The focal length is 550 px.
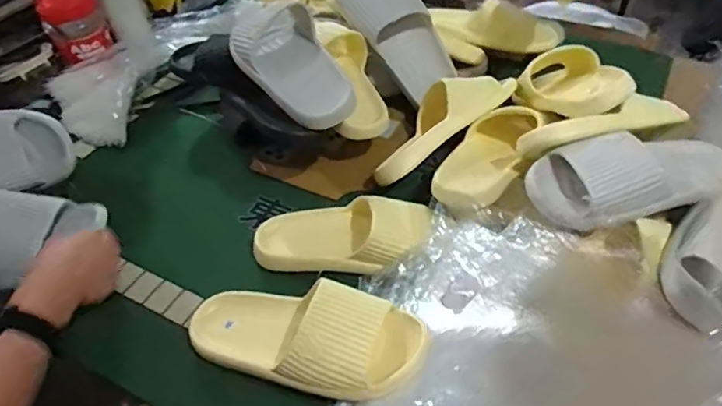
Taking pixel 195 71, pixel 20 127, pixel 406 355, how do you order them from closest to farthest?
pixel 406 355 → pixel 20 127 → pixel 195 71

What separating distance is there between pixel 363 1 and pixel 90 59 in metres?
0.445

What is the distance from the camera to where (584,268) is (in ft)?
1.879

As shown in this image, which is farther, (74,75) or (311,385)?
(74,75)

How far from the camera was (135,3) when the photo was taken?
3.225 ft

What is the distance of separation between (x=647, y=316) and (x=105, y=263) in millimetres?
569

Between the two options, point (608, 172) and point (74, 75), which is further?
point (74, 75)

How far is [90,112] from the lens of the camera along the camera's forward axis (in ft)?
2.671

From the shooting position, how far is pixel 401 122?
800 mm

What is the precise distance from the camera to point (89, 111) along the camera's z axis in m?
0.816

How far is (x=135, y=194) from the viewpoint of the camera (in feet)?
2.525

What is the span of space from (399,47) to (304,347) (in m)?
0.479

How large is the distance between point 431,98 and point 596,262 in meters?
0.298

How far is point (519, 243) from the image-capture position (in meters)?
0.575

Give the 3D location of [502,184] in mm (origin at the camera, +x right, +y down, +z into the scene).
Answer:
(171, -23, 652)

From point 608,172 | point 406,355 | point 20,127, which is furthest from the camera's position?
point 20,127

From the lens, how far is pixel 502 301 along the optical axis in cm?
56.7

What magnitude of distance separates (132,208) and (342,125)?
30.9 centimetres

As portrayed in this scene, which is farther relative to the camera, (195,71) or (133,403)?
(195,71)

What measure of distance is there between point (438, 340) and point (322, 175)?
31.0cm

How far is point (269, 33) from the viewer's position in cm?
75.6

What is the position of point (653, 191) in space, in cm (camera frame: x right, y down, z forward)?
(31.6, -1.3, 58.0)

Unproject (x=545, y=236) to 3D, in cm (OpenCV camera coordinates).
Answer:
(19.8, 3.6, 57.8)
